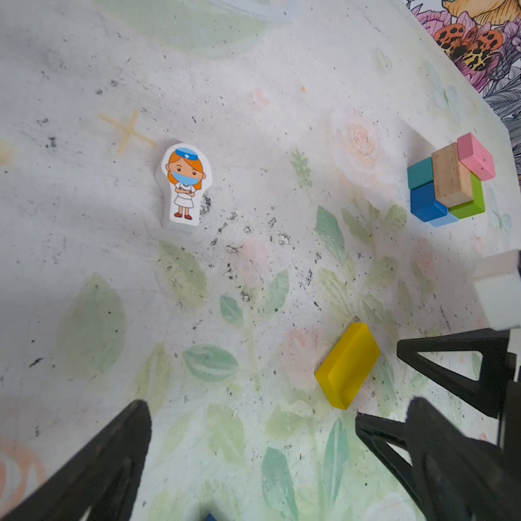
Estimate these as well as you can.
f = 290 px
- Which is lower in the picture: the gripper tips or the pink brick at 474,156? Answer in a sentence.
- In the picture, the gripper tips appear lower than the pink brick at 474,156.
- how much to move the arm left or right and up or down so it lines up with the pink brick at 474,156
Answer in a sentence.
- Depth aside, aligning with the pink brick at 474,156 needs a move of 217 millimeters right and 30 millimeters up.
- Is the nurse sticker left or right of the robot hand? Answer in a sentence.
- Relative to the gripper, the nurse sticker is on the left.
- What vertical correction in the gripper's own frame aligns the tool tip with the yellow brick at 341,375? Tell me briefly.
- Move the gripper 91 millimeters down.
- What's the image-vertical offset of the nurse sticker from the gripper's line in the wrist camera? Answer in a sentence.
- In the wrist camera image, the vertical offset of the nurse sticker from the gripper's pointing line is 44 millimeters up.
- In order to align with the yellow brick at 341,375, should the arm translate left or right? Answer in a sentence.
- The lateral correction needed for the yellow brick at 341,375 is to the right.
